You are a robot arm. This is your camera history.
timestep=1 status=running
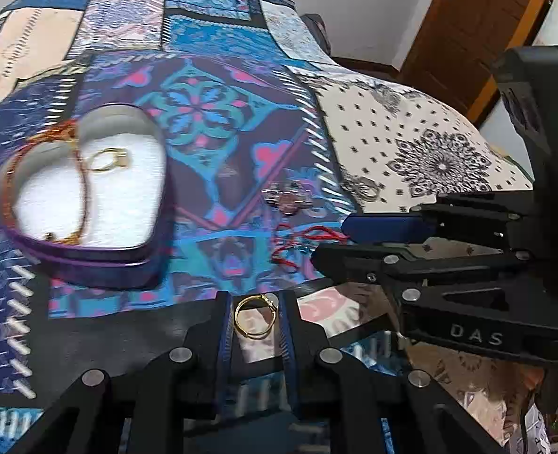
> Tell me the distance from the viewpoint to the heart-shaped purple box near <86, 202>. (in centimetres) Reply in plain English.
Somewhere near 10.9cm.
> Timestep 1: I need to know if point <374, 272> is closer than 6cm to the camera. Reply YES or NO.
NO
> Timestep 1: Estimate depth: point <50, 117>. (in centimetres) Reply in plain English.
About 15.0cm.
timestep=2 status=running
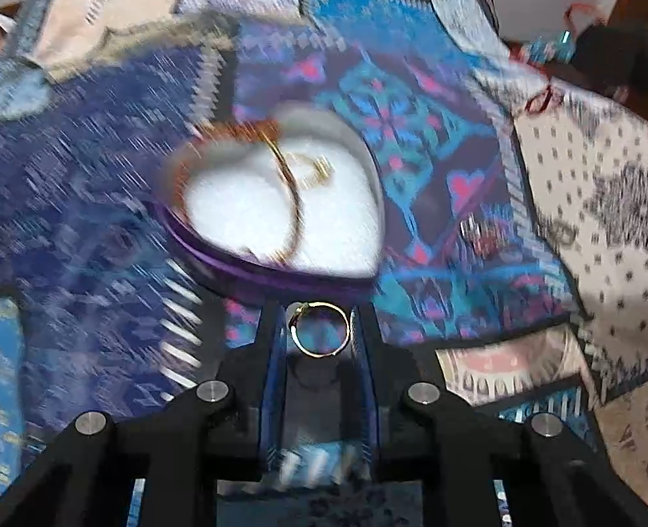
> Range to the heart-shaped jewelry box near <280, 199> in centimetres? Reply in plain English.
17.1cm or so.
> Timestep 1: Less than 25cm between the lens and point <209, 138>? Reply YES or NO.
YES
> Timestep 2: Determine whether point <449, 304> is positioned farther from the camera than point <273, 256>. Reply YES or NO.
YES
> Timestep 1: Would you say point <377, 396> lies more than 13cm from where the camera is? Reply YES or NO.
NO
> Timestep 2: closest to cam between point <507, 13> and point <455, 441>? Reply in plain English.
Point <455, 441> is in front.
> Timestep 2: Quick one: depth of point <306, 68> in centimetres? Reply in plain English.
24.6cm.
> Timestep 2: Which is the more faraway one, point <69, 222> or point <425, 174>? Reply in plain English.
Point <425, 174> lies farther out.
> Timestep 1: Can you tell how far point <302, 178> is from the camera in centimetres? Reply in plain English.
It's roughly 20.0cm from the lens.
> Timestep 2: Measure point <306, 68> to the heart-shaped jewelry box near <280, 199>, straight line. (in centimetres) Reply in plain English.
approx 12.6cm
